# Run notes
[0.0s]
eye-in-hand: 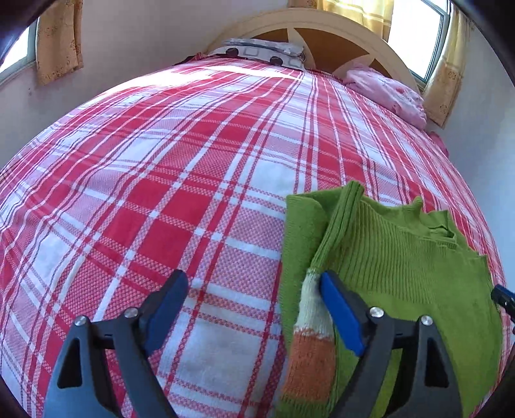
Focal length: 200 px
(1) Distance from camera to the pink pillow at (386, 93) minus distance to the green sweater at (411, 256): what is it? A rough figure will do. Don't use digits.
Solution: Twenty-four inches.
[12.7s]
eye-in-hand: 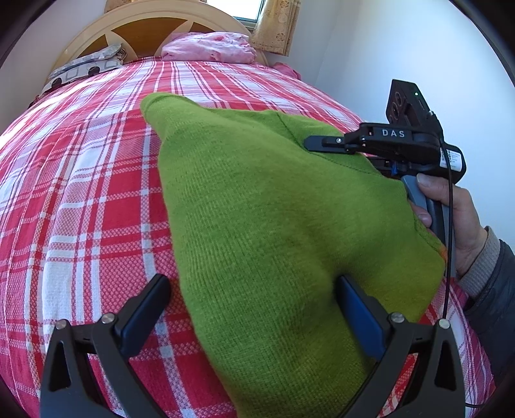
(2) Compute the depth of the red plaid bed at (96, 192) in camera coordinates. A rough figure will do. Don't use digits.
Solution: Five inches.
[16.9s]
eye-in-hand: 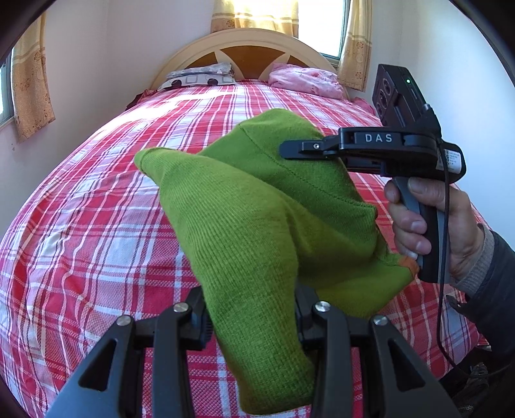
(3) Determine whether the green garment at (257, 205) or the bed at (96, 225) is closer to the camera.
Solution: The green garment.
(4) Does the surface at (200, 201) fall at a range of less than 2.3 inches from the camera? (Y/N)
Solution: N.
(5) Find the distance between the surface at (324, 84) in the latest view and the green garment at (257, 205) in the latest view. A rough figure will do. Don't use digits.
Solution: Sixty inches.
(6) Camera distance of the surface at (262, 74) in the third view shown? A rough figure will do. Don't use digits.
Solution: Fifty-six inches.
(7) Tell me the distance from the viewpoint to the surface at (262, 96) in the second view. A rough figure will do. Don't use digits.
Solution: Fifteen inches.
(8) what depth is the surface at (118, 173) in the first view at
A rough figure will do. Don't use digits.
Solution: Seven inches.
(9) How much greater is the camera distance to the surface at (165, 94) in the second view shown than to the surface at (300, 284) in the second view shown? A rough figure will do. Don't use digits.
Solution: Four inches.
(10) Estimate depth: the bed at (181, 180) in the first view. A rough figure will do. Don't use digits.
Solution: Seven inches.
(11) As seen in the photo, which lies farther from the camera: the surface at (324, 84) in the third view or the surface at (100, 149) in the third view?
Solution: The surface at (324, 84) in the third view.
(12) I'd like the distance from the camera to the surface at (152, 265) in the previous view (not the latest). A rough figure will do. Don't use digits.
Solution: Four inches.
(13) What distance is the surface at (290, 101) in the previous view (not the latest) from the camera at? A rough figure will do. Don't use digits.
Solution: Fifteen inches.
